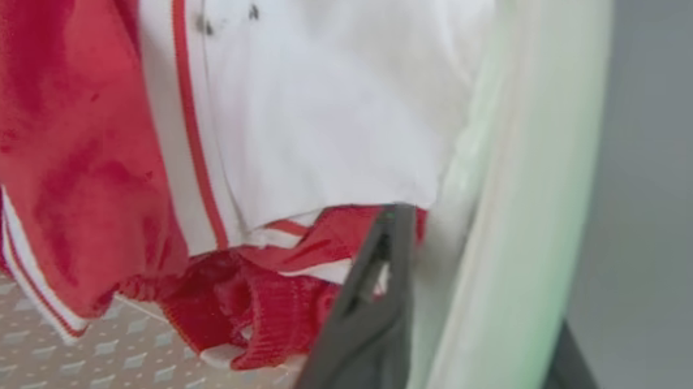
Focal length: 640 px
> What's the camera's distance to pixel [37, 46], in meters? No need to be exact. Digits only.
0.18
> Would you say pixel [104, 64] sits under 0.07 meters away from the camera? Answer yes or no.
no
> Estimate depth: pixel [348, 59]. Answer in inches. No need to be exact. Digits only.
7
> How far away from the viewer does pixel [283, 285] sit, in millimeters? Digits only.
204
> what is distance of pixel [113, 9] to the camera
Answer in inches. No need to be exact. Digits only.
7
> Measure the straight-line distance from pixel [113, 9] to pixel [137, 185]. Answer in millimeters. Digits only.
48
